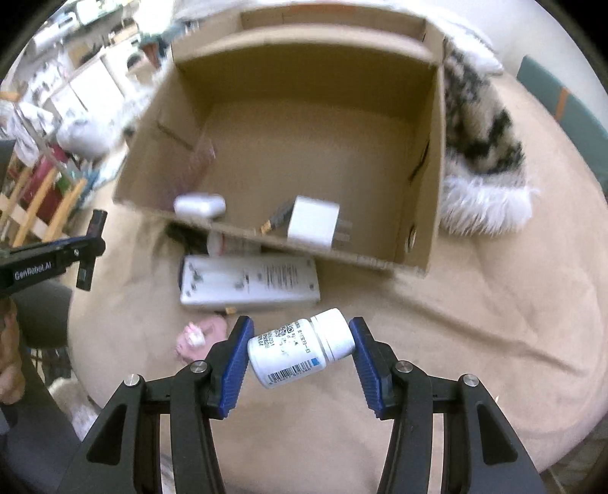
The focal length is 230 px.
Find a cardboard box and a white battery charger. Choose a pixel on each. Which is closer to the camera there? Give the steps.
Cardboard box: at (311, 100), depth ≈ 23.8 cm
White battery charger: at (214, 284), depth ≈ 19.1 cm
Comparison: 19.1 < 23.8
Answer: white battery charger
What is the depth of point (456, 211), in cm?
19.3
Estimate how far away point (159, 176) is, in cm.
22.7
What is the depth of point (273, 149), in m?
0.248
